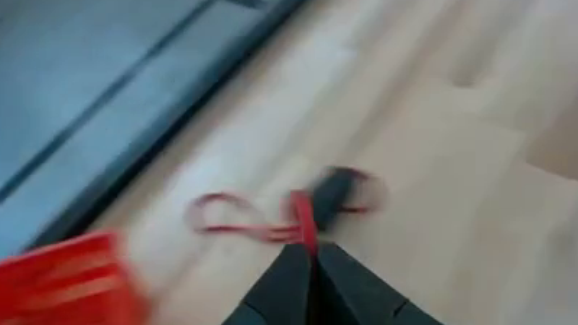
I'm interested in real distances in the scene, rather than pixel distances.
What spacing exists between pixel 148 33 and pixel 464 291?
83.25 inches

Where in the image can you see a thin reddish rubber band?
(309, 215)

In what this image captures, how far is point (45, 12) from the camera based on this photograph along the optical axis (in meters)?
2.497

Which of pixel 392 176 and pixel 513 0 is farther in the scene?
pixel 513 0

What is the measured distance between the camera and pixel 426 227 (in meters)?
0.295

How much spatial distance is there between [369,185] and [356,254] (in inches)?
2.08

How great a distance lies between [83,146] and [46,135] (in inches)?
8.69

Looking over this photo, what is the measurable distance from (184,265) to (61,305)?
3.36 inches

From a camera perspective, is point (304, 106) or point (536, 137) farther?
point (304, 106)

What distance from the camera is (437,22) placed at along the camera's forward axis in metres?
0.407

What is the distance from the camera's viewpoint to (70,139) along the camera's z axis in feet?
5.925

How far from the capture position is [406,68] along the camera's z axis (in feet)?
1.256

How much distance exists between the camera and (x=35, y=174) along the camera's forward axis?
173.3 cm

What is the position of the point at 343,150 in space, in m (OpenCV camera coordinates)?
(0.039, -0.008, 0.346)

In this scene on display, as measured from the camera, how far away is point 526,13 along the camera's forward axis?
0.389 meters

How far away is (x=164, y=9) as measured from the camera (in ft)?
7.326

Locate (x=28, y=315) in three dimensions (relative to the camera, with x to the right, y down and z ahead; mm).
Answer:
(-177, 104, 304)

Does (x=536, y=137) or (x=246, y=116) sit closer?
(x=536, y=137)
